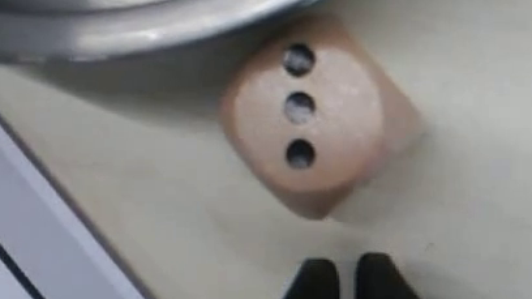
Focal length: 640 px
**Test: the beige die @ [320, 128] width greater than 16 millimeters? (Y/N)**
Y

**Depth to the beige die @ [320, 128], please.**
0.109 meters

